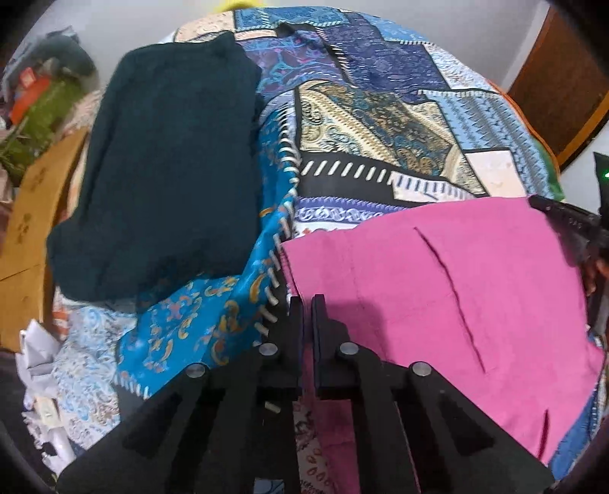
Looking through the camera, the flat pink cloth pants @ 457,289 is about 0.122 m away.
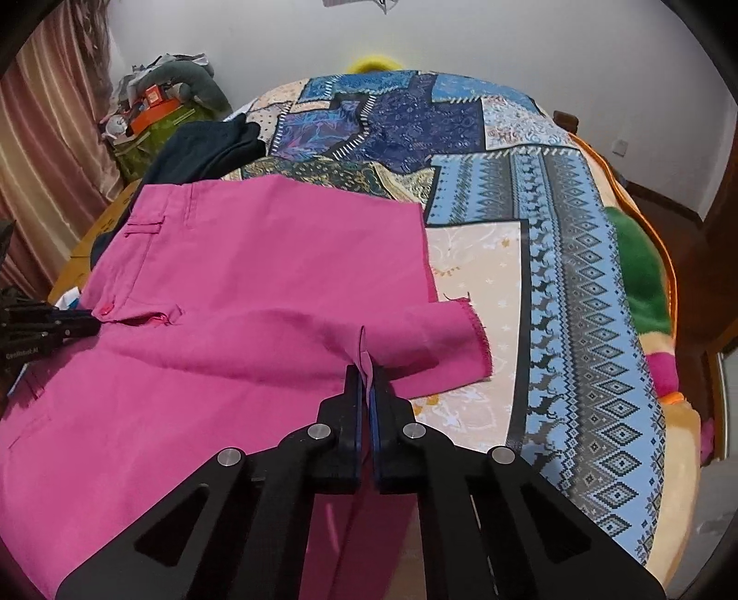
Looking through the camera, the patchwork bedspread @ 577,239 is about 0.178 m away.
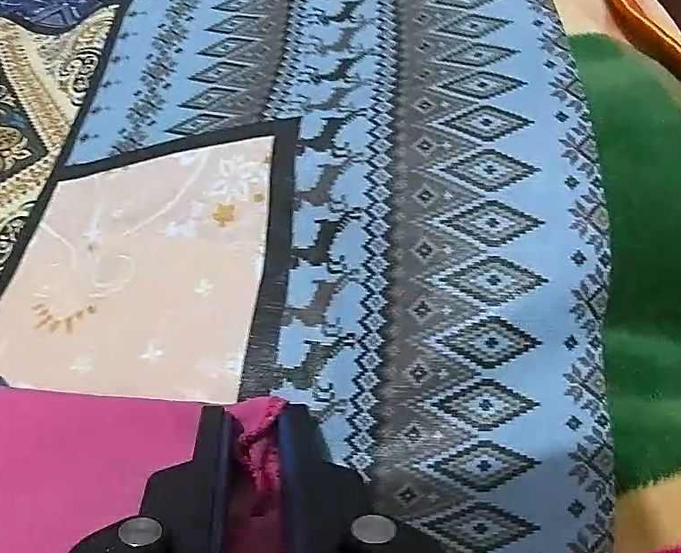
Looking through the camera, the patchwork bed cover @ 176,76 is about 0.195 m away.
